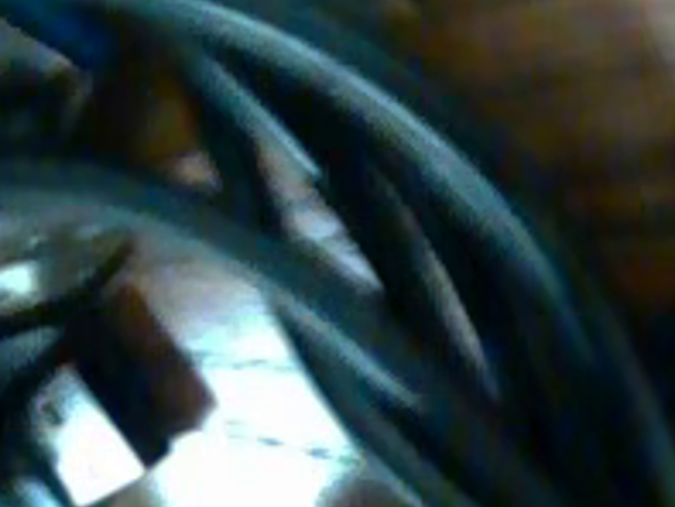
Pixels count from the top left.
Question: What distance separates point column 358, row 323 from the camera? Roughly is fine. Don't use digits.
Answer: seven centimetres

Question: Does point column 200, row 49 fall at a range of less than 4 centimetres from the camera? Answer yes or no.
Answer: no

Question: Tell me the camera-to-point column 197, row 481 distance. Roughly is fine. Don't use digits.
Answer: ten centimetres

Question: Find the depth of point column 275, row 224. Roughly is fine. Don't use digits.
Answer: eight centimetres

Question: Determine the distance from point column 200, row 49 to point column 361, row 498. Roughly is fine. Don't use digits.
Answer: four centimetres

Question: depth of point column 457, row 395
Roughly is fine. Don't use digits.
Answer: seven centimetres

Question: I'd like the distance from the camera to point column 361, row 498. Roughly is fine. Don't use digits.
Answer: nine centimetres

